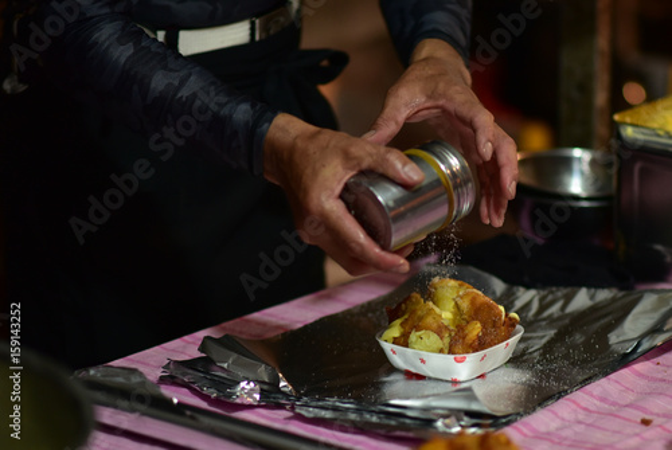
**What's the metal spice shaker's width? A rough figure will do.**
About 63 mm across.

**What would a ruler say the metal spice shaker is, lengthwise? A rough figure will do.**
92 mm end to end.

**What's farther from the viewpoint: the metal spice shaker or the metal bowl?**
The metal bowl is deeper.

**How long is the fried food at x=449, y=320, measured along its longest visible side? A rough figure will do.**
About 105 mm.

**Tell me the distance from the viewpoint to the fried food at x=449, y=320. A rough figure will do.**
Looks like 1086 mm.

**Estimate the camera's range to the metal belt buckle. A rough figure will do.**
The metal belt buckle sits about 1293 mm away.

